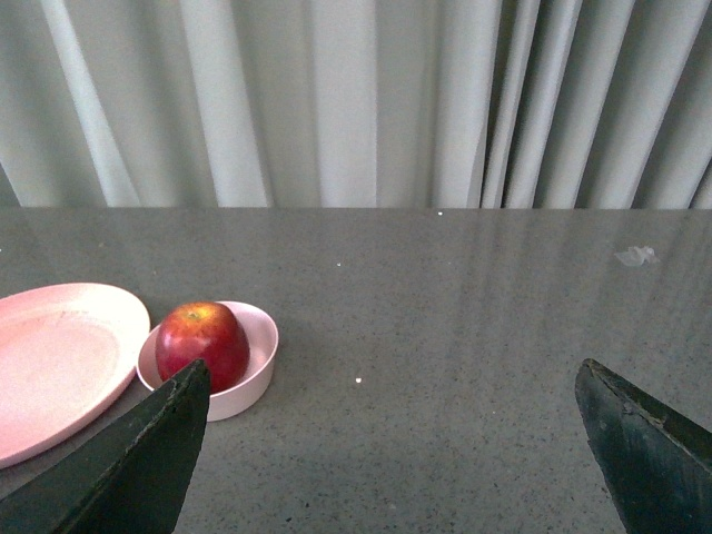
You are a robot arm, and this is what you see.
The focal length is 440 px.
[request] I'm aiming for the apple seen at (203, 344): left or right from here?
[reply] left
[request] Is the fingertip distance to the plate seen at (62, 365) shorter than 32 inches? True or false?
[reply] true
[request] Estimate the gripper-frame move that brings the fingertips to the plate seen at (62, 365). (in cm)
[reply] left by 28.7 centimeters, down by 21.5 centimeters, forward by 23.9 centimeters
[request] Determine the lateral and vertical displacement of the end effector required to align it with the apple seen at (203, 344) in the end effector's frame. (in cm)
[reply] left by 13.0 centimeters, down by 15.5 centimeters
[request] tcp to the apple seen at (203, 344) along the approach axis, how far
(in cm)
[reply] 19.8 centimeters
